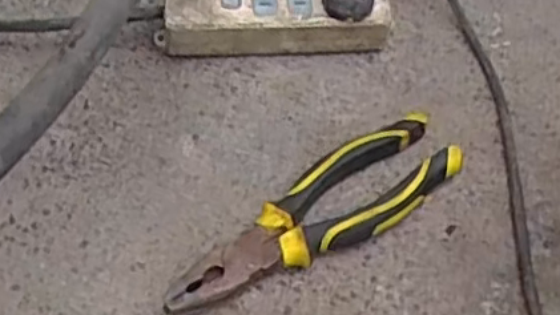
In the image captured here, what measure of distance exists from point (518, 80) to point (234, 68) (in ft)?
0.643

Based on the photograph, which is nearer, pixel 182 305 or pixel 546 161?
pixel 182 305

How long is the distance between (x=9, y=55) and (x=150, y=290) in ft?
0.718

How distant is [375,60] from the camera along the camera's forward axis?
21.42 inches

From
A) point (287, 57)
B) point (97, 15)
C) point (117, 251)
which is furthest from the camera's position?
point (287, 57)

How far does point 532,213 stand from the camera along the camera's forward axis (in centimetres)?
47.4

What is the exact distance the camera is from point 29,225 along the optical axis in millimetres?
473

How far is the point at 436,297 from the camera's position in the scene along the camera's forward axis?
1.472 feet

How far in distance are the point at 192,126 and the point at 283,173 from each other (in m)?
0.070

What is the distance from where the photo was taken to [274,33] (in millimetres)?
521

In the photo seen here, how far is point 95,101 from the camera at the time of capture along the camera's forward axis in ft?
1.728

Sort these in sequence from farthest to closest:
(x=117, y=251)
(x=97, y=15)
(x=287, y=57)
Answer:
(x=287, y=57) > (x=117, y=251) > (x=97, y=15)

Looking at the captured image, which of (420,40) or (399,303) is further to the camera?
(420,40)

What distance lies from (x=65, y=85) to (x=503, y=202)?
26.9cm

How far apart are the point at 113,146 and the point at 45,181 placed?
0.156 ft

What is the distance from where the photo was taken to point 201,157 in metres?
0.500

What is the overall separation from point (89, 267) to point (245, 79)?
0.550 ft

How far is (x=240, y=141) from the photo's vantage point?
51.0 centimetres

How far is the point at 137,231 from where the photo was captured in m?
0.471

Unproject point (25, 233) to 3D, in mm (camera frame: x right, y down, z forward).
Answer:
(-154, 46, 470)

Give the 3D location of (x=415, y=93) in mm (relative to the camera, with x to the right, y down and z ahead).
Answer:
(93, -44, 527)

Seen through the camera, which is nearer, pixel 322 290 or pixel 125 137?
pixel 322 290

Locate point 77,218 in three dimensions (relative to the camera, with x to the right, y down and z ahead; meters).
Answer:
(-0.124, 0.037, 0.474)
